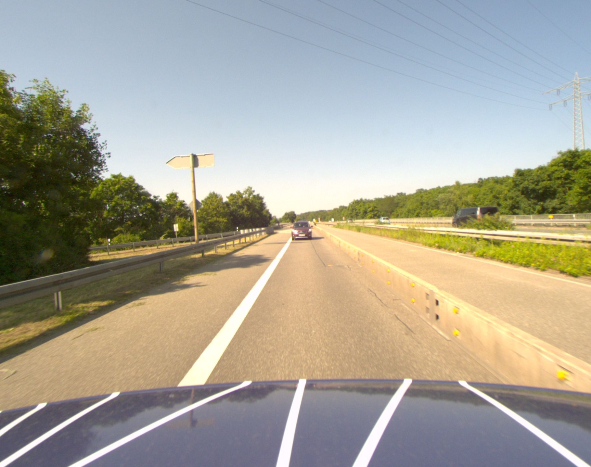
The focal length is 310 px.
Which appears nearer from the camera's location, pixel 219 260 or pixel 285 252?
pixel 219 260

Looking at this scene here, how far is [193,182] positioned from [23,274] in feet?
32.0

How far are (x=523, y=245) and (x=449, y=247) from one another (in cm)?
283

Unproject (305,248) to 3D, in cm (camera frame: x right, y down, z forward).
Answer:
(60, 86, 1837)

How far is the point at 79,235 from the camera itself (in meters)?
18.1

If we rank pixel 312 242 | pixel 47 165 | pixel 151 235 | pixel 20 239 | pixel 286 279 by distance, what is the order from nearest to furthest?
pixel 286 279 → pixel 20 239 → pixel 47 165 → pixel 312 242 → pixel 151 235

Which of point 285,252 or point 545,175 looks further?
point 545,175

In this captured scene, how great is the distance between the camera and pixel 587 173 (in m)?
28.5

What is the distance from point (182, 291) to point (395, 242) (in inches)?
612

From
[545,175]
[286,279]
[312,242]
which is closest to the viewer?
[286,279]

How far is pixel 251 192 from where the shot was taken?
196ft

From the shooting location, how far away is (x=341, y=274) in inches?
366

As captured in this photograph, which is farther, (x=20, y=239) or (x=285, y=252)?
(x=285, y=252)

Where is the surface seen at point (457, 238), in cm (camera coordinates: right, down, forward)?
(779, 21, 1477)

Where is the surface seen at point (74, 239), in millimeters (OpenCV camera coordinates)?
(-11271, 294, 16235)

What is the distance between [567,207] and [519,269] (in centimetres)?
3036

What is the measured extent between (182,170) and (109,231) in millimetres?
26147

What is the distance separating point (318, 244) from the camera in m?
20.7

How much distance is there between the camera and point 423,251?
48.4 ft

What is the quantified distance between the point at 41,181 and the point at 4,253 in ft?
16.8

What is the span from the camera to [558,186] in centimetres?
3170

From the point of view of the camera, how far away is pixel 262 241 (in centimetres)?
2575

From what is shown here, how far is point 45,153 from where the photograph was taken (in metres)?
14.1
